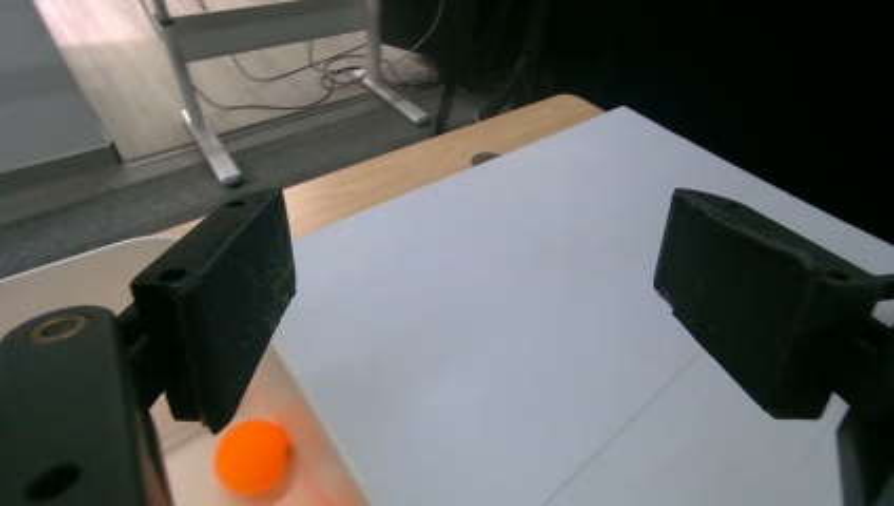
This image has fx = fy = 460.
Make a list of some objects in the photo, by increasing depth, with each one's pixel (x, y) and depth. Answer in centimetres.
1. orange ball: [254, 456], 27.1 cm
2. white metal desk frame: [188, 39], 152.2 cm

